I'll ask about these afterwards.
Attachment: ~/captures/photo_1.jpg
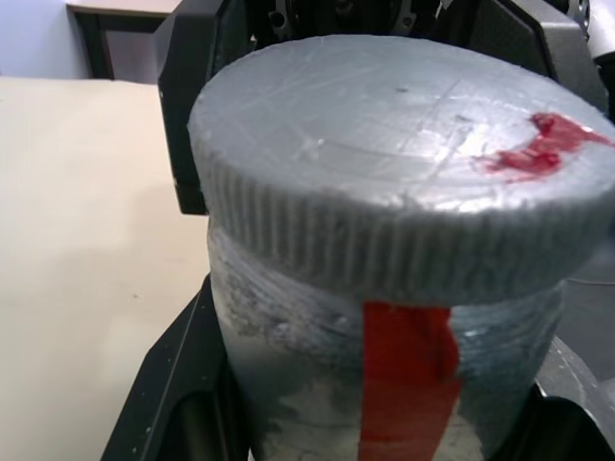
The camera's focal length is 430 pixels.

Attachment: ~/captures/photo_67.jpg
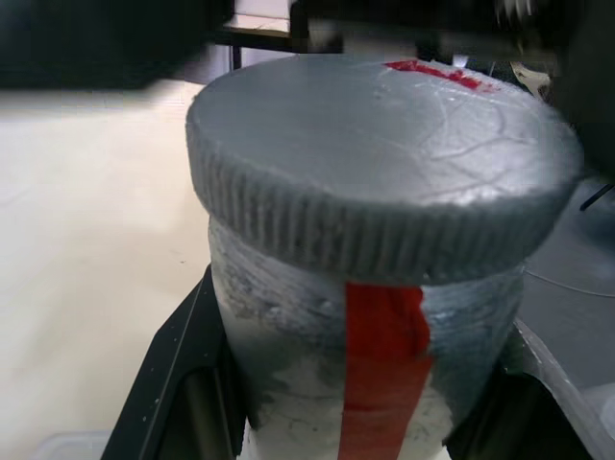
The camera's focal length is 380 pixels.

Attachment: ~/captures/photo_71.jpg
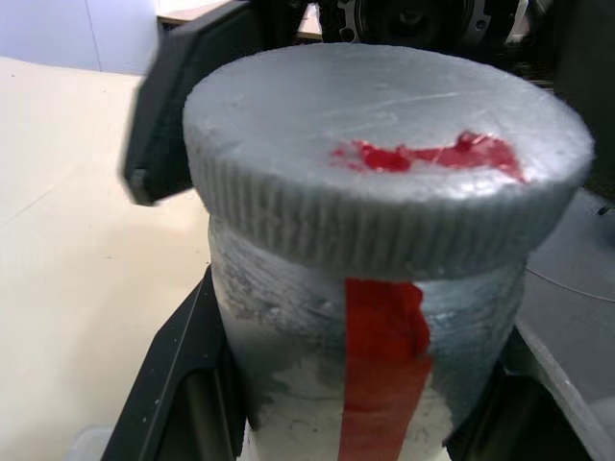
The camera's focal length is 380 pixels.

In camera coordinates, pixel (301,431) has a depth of 0.061 metres.
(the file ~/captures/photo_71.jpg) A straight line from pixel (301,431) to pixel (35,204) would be 0.366 metres long.
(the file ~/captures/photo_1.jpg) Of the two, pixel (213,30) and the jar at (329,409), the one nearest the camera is the jar at (329,409).
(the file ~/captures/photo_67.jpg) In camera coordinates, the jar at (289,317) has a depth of 0.054 metres.
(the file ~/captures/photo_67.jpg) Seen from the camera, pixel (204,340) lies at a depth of 0.062 metres.
